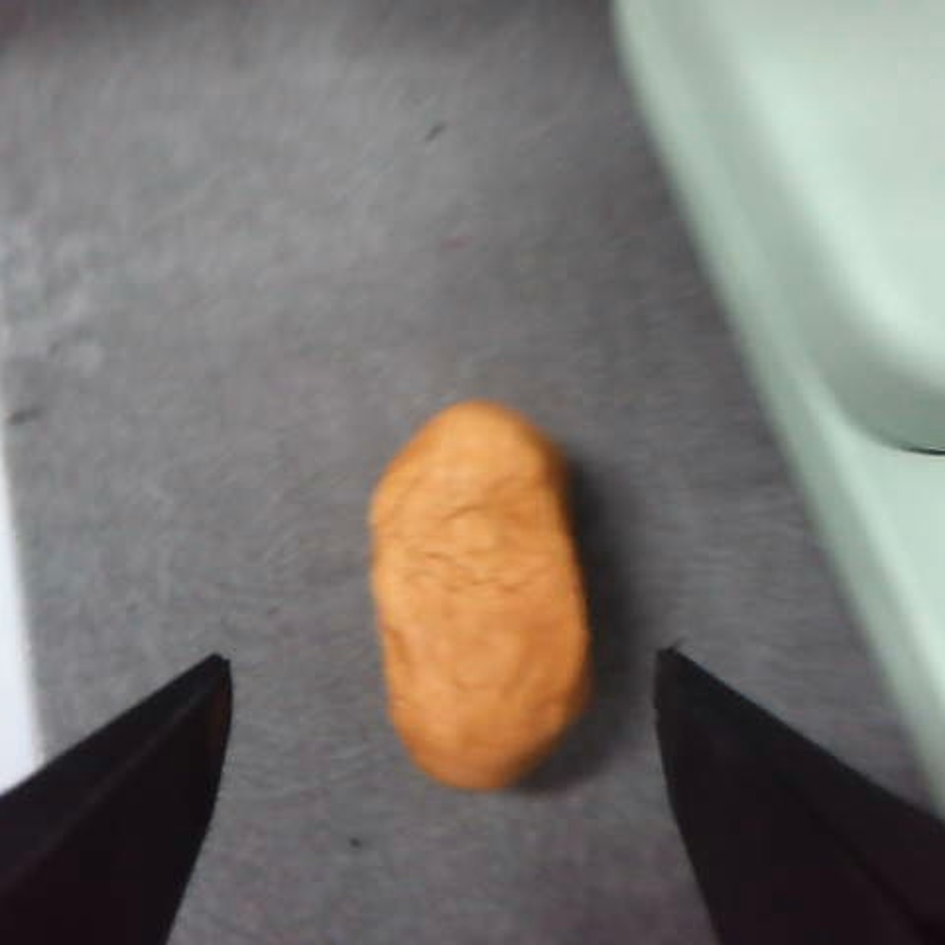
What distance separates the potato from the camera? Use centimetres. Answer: 20.4cm
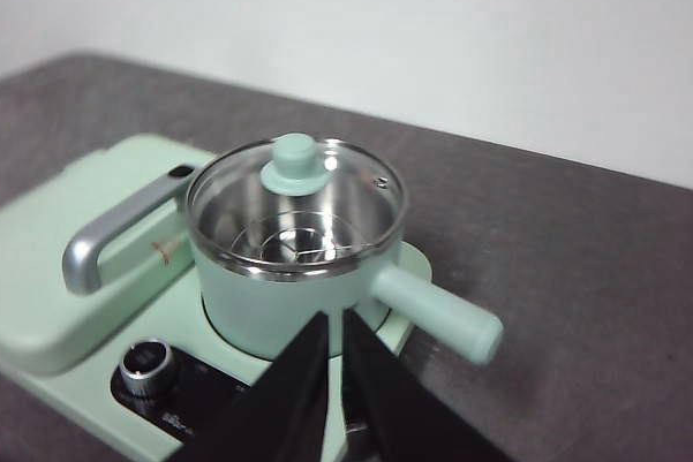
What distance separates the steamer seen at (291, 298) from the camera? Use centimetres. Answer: 32.7cm
